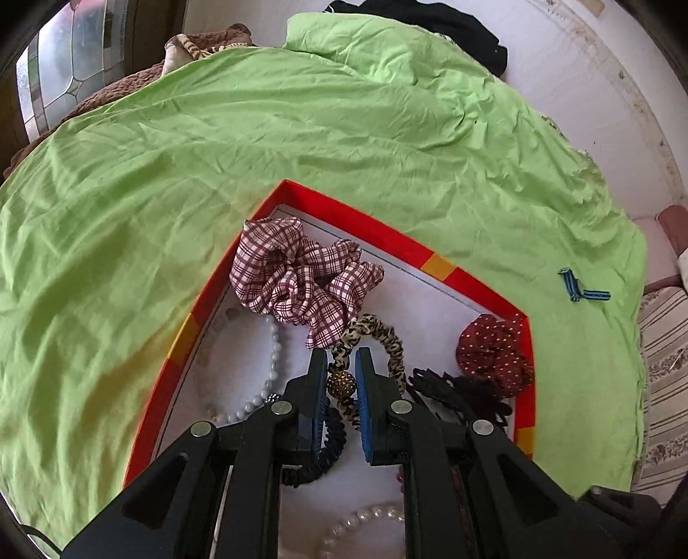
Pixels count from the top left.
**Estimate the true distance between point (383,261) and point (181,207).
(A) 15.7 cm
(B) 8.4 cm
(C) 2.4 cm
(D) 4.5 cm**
A

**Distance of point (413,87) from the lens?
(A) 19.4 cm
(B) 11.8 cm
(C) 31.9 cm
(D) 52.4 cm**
C

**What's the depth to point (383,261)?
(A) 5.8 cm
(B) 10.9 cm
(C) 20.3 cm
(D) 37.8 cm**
C

